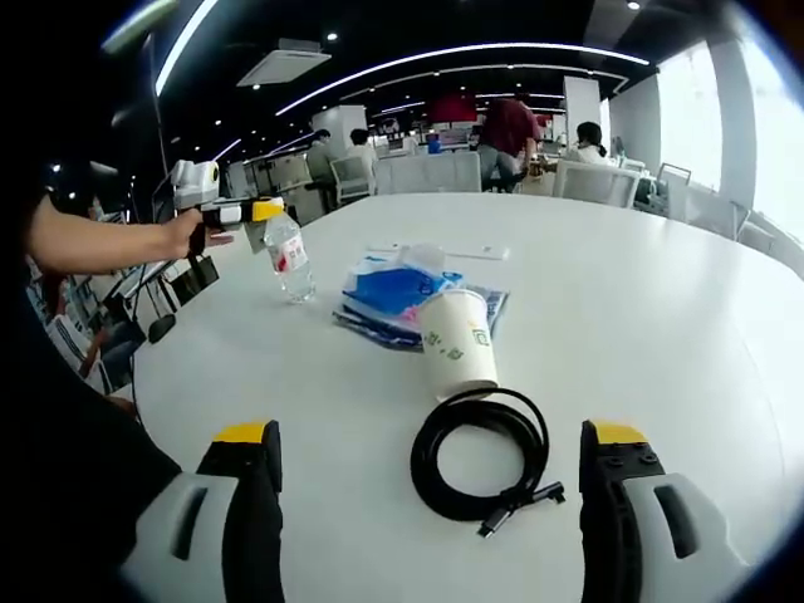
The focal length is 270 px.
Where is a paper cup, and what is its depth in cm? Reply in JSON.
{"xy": [454, 319], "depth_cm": 21.9}
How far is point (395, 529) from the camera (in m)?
0.139
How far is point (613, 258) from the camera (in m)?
0.426
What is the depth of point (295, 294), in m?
0.415
